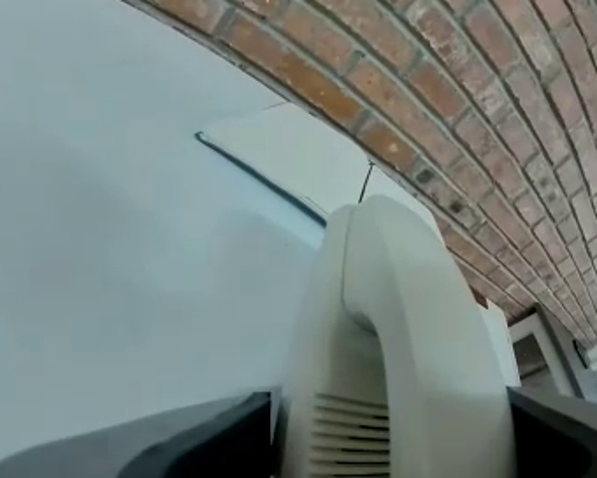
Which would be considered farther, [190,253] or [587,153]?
[587,153]

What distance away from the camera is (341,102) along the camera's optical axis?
1.275 feet

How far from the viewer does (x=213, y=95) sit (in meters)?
0.269

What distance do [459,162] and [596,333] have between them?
1679 millimetres

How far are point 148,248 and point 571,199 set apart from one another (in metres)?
0.765

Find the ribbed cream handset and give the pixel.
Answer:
(392, 413)

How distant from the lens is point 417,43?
311mm

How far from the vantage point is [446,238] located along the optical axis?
21.14 inches

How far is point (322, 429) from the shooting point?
0.257 ft

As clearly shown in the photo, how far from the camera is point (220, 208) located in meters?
0.175

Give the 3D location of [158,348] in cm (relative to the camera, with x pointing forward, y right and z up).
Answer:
(10.4, -5.9, -4.3)

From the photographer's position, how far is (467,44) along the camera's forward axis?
29.4 centimetres

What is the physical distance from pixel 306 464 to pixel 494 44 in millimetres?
511

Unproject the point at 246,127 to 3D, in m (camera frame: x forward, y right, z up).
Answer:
(0.256, -0.052, 0.105)

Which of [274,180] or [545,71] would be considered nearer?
[274,180]

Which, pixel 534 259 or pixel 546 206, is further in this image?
pixel 534 259

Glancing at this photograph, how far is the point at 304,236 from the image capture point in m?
0.200

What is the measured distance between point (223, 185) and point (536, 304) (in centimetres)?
106.1
